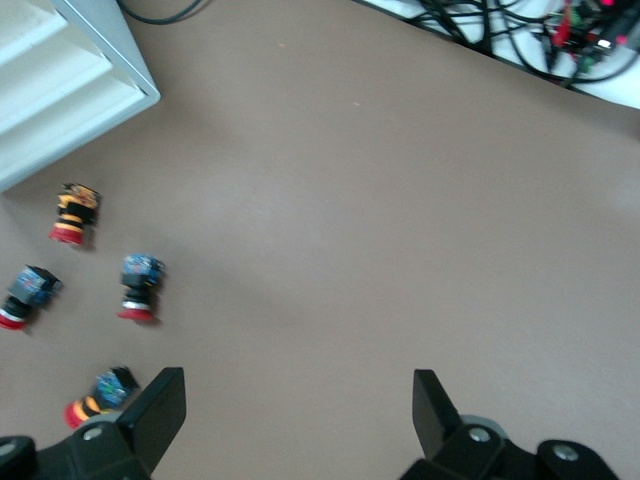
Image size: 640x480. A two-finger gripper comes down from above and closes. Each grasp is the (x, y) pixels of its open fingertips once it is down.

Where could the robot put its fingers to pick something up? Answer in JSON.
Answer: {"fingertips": [[130, 322], [154, 253]]}

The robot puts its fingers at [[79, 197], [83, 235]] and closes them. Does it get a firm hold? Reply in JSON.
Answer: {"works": false, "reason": "too_narrow"}

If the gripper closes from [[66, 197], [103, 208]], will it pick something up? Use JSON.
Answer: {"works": true}

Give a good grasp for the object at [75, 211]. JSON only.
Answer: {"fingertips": [[64, 245], [89, 184]]}

